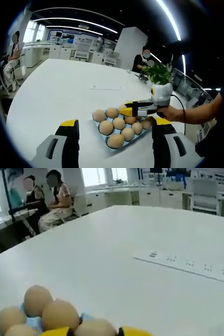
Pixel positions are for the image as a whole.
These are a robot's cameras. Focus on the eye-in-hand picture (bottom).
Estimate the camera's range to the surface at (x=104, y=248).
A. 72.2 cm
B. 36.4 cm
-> B.
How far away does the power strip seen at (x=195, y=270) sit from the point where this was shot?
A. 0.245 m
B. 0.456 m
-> A.
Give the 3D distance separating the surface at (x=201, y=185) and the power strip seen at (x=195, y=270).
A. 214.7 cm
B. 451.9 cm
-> A.
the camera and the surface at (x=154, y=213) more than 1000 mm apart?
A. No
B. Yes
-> A.
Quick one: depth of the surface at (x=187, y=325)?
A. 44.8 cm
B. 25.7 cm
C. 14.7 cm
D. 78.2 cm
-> C.
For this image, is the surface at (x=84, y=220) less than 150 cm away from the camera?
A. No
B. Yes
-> B.
